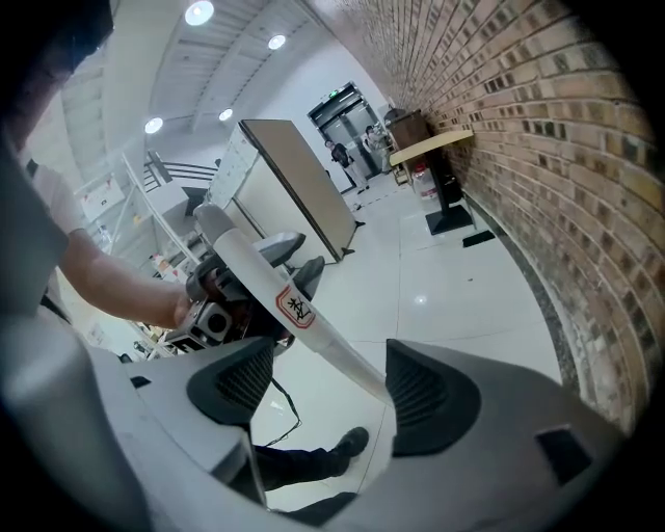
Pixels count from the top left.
Say the depth of the point at 460,216. (in m)
Answer:
1.14 m
0.7 m: is the point at 326,293 farther than that from the camera?
Answer:
Yes
Could you estimate how far the point at 422,180 is from the camera in m?
Answer:
1.37 m
Quick one: the point at 194,176 or the point at 402,250, which is farther out from the camera?
Answer:
The point at 194,176
What is the direct line distance between the point at 422,180 and the point at 194,176 in m?
Answer:
5.24 m
Camera distance of the point at 449,239 in m?
Answer:
1.09 m
What distance separates the point at 326,293 from the point at 460,216 in m?
Answer:
1.46 m
